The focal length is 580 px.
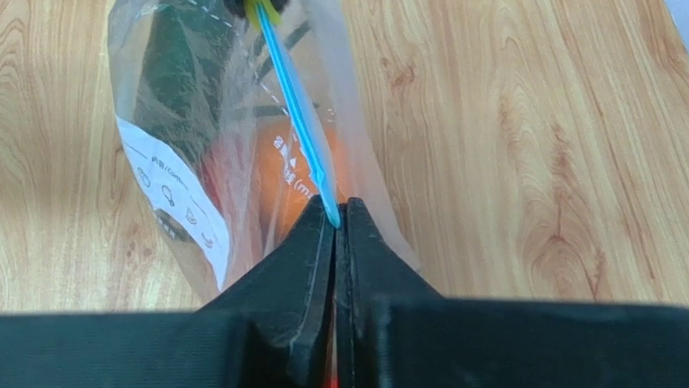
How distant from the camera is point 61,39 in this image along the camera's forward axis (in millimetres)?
427

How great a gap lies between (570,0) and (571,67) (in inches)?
2.82

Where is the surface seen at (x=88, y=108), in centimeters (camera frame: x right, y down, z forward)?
(-18.4, -6.1, 40.6)

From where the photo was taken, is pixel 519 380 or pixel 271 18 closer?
pixel 519 380

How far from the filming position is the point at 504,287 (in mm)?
380

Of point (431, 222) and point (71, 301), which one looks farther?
point (431, 222)

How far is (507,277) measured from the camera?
383 millimetres

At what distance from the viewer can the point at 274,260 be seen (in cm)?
10.3

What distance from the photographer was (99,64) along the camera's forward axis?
16.61 inches

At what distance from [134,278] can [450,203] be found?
212 millimetres

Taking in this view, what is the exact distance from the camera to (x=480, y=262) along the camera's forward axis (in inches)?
15.14

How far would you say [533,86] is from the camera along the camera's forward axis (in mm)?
445

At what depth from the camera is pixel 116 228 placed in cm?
37.4

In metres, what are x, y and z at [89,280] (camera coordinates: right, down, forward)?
(-0.158, 0.054, 0.360)

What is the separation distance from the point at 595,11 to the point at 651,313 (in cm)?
51.2

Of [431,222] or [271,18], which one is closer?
[271,18]

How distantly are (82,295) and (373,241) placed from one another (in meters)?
0.299

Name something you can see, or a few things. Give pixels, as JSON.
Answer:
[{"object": "orange fruit", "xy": [286, 162]}]
